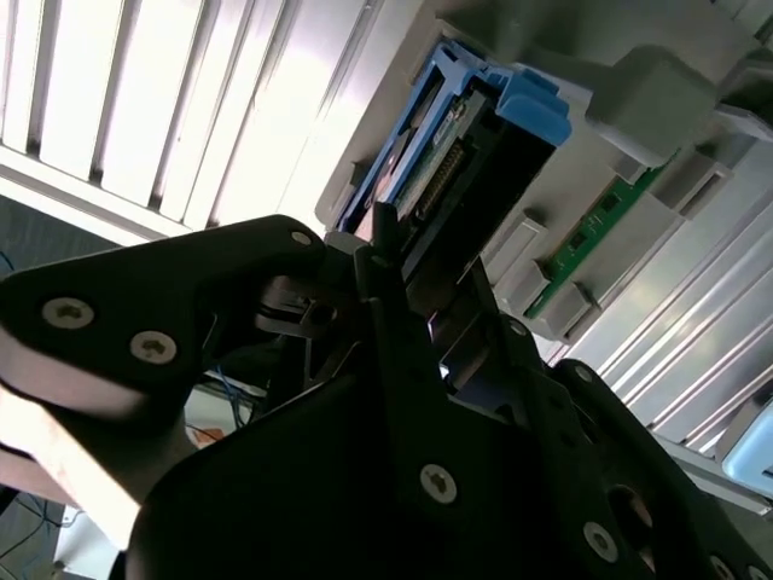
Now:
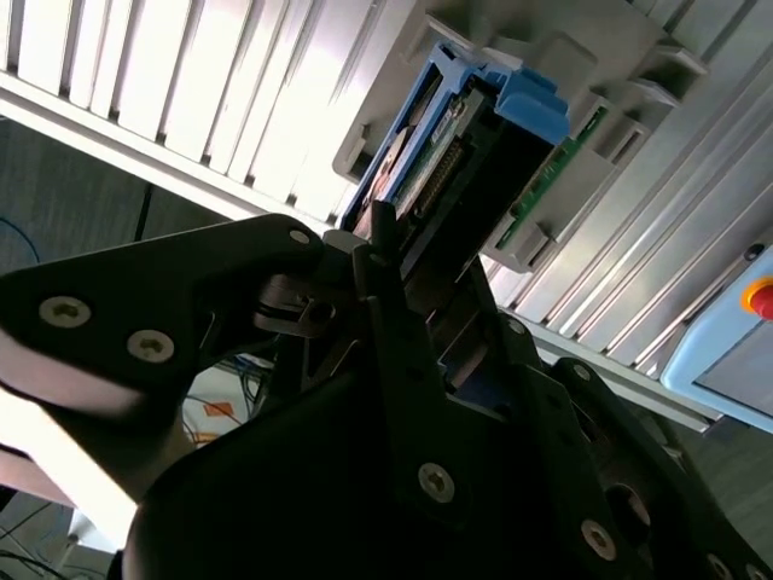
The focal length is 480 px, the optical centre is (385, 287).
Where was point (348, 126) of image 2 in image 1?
[337, 158]
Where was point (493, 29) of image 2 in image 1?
[526, 37]
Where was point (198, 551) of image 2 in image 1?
on the gripper
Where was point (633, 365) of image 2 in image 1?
[684, 441]
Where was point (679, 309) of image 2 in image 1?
[745, 381]
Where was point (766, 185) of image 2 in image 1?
out of view
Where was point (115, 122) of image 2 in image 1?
[38, 154]
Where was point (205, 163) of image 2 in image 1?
[156, 206]
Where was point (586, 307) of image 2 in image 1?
[630, 378]
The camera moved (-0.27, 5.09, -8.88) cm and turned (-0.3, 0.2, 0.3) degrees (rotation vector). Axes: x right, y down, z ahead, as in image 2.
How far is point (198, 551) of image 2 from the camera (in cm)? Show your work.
Same point in image 1: it moves with the camera, so can't triangulate
Estimated depth ≈ 5.3 cm
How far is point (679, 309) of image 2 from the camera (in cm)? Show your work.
Same point in image 1: (745, 381)
Lens distortion: small
Without the rotation = (745, 381) rotated by (0.3, -0.2, -0.3) degrees = (743, 376)
Parallax in y = 376 − 309 = 67 px
Pixels from centre = 376 − 287 = 89 px
Depth = (focal length × move down − pixels from centre × move ahead) ÷ parallax = (480 × 5.09 − 89 × (-8.88)) ÷ 67 = (2443.2 − (-790.32)) ÷ 67 = 3233.52 ÷ 67 = 48.3 cm
